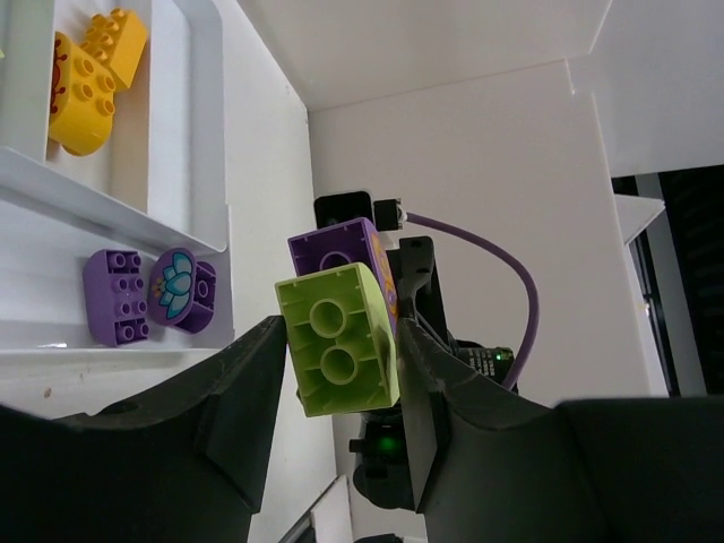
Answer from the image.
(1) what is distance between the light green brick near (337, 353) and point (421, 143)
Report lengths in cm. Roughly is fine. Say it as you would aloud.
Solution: Seventy-eight centimetres
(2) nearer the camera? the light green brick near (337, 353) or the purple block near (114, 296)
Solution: The light green brick
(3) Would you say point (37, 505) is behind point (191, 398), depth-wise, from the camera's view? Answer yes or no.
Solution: No
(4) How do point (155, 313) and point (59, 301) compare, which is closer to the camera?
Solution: Point (59, 301)
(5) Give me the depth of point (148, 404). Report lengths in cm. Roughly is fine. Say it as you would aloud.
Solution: Eight centimetres
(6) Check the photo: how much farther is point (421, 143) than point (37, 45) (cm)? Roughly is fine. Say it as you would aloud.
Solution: Sixty-two centimetres
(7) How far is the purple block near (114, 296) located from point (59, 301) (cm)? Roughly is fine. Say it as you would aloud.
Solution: Three centimetres
